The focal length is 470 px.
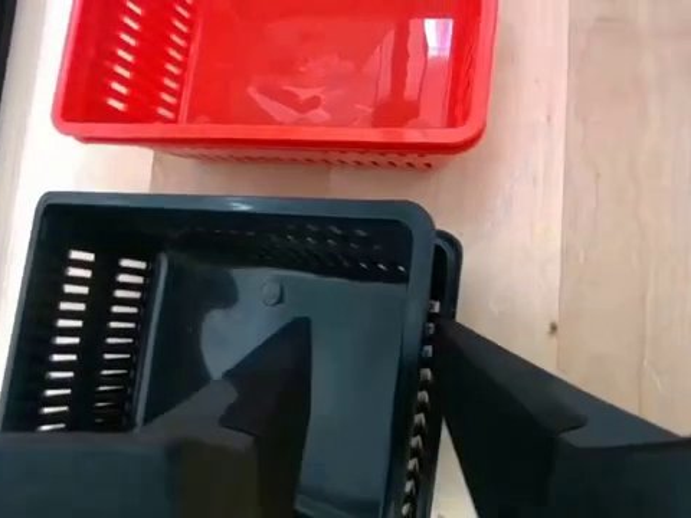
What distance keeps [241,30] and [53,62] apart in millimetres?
121

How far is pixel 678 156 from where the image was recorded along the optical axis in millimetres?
169

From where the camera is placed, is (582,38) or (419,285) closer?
(419,285)

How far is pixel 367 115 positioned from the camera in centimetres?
19.6

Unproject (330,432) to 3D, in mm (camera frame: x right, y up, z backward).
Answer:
(-6, -63, -168)

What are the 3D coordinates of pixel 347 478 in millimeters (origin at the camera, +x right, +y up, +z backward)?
(1, -78, -165)

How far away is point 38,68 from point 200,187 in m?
0.135

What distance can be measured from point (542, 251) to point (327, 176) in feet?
0.300

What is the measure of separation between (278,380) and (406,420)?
43 millimetres

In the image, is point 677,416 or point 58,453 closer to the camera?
point 58,453

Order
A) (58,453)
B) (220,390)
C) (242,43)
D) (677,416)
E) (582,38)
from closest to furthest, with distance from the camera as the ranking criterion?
1. (58,453)
2. (220,390)
3. (677,416)
4. (582,38)
5. (242,43)

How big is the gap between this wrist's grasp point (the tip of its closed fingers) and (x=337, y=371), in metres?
0.069

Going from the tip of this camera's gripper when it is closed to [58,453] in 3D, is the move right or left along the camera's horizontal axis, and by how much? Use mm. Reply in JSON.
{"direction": "left", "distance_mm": 28}

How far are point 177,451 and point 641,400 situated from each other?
0.174m

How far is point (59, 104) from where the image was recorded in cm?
16.4

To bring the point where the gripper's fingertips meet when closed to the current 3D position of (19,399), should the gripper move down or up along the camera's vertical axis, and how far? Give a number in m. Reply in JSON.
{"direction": "down", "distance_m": 0.027}

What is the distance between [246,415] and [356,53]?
0.178m

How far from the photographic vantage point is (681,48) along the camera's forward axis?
0.174m

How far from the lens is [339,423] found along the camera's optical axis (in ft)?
0.555

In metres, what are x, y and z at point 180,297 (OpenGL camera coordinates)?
(-0.069, -0.016, -0.194)

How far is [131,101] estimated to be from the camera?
0.629 ft

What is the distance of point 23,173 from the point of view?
24.8cm

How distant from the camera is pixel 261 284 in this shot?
0.604 feet

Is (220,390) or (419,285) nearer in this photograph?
(220,390)

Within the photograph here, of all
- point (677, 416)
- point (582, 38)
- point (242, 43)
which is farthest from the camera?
point (242, 43)

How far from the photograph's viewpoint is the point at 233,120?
0.211 m

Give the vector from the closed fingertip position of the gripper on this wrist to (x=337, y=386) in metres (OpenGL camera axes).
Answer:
(-0.009, -0.027, -0.063)
